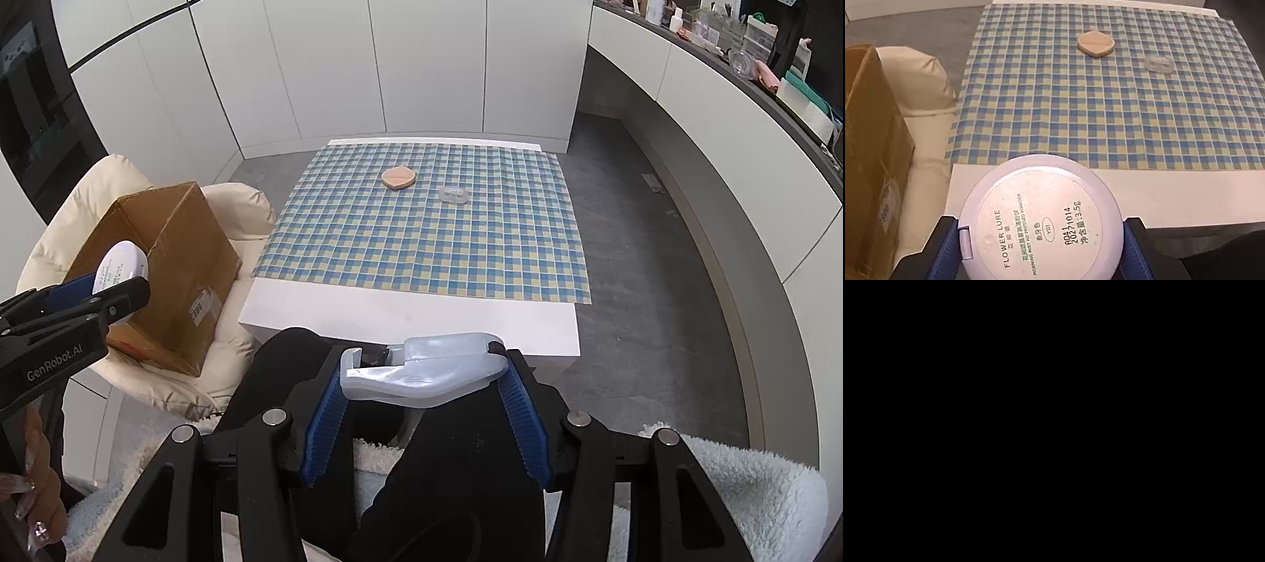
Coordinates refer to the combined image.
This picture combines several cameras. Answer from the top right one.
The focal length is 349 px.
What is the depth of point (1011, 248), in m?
0.11
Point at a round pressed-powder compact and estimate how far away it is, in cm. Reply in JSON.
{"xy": [1045, 234], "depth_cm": 10.9}
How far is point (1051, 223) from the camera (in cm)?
11.1
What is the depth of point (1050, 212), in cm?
11.2
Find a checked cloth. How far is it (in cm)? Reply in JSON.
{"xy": [1114, 101], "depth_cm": 56.8}
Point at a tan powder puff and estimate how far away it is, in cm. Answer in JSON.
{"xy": [1095, 43], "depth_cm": 63.1}
